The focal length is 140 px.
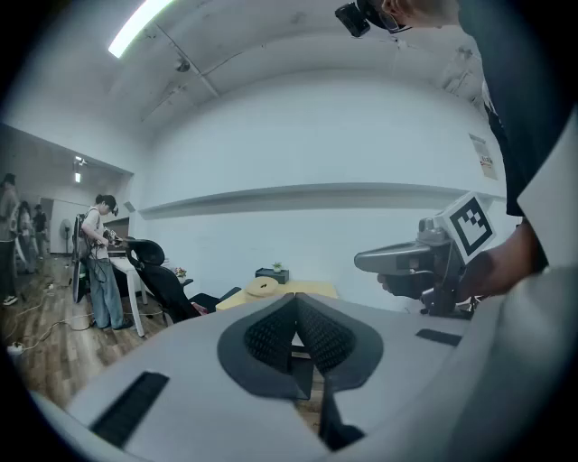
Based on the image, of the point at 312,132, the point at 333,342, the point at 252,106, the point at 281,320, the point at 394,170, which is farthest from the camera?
the point at 252,106

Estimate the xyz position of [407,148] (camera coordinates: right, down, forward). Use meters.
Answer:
(0.981, -0.682, 0.826)

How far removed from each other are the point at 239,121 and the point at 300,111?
2.160ft

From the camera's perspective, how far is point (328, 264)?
1057mm

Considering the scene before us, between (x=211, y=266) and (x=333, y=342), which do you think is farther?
(x=211, y=266)

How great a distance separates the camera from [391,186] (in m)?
0.892

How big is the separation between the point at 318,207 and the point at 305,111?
932 millimetres

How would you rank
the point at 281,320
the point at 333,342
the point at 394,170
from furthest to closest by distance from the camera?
the point at 394,170, the point at 281,320, the point at 333,342

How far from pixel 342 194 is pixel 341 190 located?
32mm

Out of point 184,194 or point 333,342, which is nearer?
point 333,342

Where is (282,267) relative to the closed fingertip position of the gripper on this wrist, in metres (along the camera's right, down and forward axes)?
(-0.076, 0.268, 1.023)

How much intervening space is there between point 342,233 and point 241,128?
1.423m

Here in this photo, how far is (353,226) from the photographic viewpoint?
3.411 ft

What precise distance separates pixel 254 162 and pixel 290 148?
0.334 metres

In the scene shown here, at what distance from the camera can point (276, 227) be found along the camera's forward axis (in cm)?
117.5

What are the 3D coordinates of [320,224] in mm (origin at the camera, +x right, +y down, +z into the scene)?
(244, -46, 1099)

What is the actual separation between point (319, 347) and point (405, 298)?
1.350 meters

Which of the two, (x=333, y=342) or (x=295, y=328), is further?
(x=295, y=328)

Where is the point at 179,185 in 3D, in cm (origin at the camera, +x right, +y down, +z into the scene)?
(-131.9, -52.9, 131.8)

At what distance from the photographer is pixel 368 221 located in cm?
101.6

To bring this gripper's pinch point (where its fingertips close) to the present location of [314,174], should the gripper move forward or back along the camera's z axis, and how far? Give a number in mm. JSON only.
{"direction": "forward", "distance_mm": 864}

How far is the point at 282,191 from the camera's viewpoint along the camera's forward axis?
1.136 metres

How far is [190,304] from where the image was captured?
0.636 m

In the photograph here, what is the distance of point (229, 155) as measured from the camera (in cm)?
117.1

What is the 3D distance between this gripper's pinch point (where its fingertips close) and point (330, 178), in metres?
0.987

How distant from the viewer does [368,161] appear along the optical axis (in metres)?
0.894

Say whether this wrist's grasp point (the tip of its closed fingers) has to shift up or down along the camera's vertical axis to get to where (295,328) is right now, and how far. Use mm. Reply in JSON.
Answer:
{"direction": "down", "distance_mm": 29}
